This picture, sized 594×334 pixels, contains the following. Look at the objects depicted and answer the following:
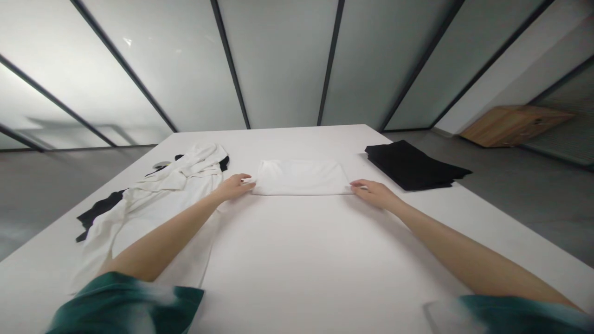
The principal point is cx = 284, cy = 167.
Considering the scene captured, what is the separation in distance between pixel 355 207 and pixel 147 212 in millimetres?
588

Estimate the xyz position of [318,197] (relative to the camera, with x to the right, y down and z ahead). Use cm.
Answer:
(10.6, 12.2, 44.9)

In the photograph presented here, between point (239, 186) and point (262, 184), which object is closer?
point (239, 186)

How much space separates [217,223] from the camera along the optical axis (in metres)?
0.373

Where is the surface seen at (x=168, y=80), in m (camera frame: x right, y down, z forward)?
(-1.244, -1.246, 1.545)

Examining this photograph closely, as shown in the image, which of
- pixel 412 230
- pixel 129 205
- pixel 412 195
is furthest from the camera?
pixel 412 195

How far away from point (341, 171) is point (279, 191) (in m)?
0.245

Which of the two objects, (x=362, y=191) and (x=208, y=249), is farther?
(x=362, y=191)

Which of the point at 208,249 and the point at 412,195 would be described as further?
the point at 412,195

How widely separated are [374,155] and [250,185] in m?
0.513

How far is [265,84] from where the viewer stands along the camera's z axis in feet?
5.249

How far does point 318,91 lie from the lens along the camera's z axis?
5.702 ft

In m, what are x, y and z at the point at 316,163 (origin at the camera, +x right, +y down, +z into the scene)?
(0.122, -0.021, 0.553)

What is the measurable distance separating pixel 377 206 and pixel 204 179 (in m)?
0.551

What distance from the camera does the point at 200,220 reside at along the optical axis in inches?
12.58

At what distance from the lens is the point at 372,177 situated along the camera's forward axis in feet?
1.676

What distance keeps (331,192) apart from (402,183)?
0.247 metres

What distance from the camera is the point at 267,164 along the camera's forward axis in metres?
0.557

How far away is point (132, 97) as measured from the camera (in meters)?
1.604

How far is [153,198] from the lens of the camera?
435mm

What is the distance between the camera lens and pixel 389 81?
163.0cm

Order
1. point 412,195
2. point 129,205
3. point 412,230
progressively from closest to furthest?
1. point 412,230
2. point 129,205
3. point 412,195

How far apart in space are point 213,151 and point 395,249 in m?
0.746
